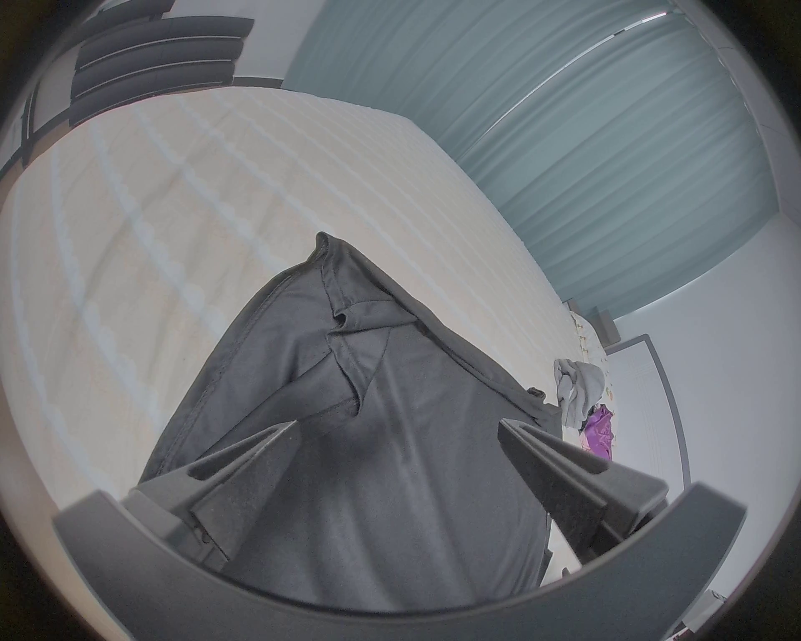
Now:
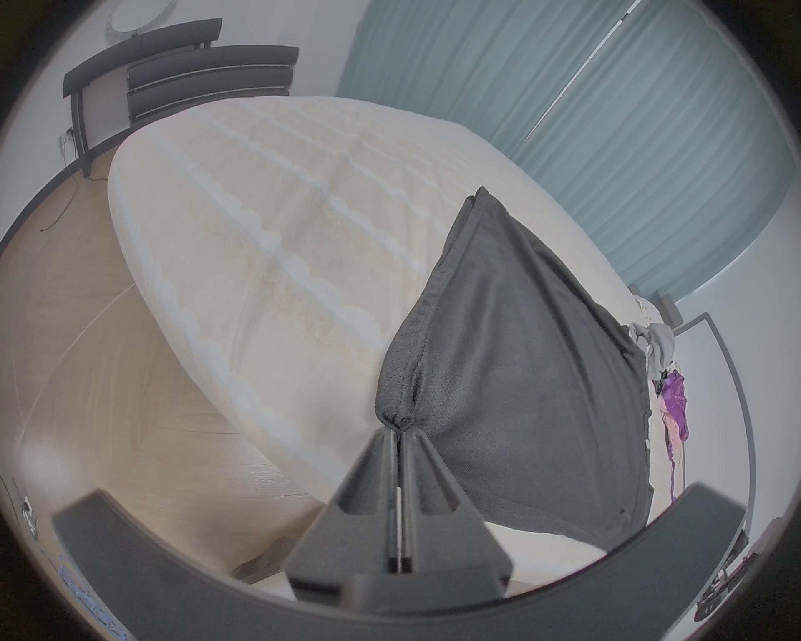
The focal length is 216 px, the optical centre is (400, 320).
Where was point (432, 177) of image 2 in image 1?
[261, 212]
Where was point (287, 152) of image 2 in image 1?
[79, 225]
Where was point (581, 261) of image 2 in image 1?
[503, 294]
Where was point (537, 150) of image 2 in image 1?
[488, 153]
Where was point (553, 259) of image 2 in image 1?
[430, 326]
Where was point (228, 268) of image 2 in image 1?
out of view
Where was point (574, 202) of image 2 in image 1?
[520, 212]
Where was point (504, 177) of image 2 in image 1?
[424, 185]
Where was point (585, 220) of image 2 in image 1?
[529, 231]
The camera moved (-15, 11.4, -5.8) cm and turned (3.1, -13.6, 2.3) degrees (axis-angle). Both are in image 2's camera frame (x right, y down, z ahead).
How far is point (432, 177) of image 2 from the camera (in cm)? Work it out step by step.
In image 1: (261, 212)
Lens distortion: too large to triangulate
Depth by eye ≈ 28.4 cm
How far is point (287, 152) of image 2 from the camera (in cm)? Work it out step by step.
In image 1: (79, 225)
Lens distortion: too large to triangulate
Depth by eye ≈ 18.3 cm
